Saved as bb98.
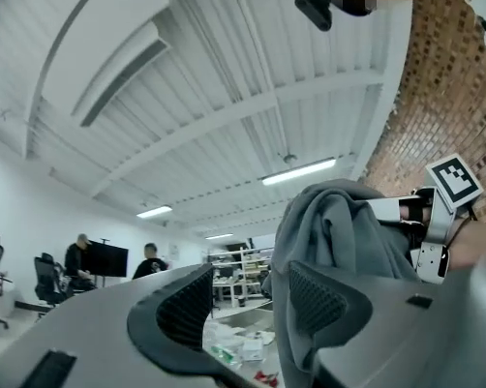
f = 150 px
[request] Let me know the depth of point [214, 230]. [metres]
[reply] 5.34 meters
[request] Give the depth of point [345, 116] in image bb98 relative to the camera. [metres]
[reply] 1.72 meters
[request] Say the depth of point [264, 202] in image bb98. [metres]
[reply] 4.29 meters
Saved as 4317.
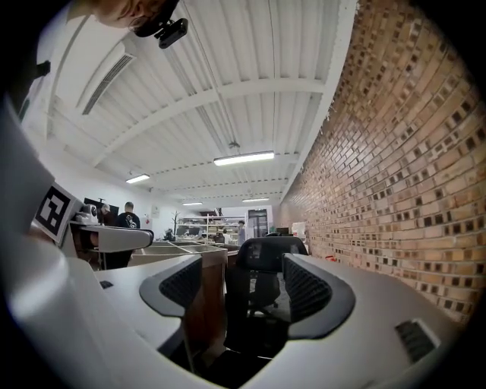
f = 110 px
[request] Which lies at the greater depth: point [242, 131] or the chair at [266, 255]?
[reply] Point [242, 131]
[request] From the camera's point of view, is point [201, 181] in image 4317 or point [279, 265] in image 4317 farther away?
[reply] Point [201, 181] in image 4317
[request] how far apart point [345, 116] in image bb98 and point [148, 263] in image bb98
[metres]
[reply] 3.76 meters
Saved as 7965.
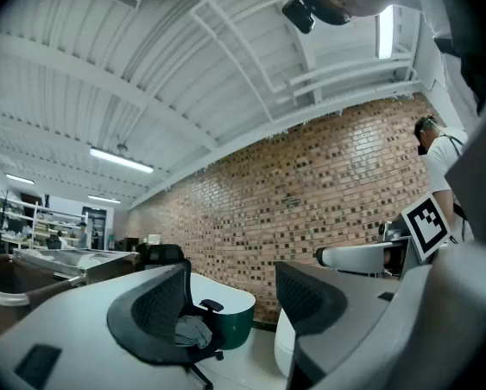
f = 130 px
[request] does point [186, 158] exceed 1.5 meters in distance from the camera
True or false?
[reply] True
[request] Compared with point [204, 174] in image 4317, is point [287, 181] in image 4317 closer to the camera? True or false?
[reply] False
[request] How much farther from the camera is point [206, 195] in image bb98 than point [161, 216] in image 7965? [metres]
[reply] 0.66 meters
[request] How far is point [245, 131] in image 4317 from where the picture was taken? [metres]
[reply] 2.02 meters
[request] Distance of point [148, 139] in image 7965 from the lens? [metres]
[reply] 1.99 meters
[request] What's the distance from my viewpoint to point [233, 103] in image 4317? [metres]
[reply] 1.46 meters
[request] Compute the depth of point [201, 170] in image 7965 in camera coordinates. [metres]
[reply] 2.40 meters
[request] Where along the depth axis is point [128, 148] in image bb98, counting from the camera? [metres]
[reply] 1.96 meters
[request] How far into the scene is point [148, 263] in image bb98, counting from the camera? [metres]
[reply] 1.97 meters
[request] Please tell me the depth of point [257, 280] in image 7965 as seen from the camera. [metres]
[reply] 1.39 meters
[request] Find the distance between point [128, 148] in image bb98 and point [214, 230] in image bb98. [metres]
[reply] 4.05 meters
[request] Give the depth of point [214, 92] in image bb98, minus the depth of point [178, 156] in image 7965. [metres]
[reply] -1.26 meters
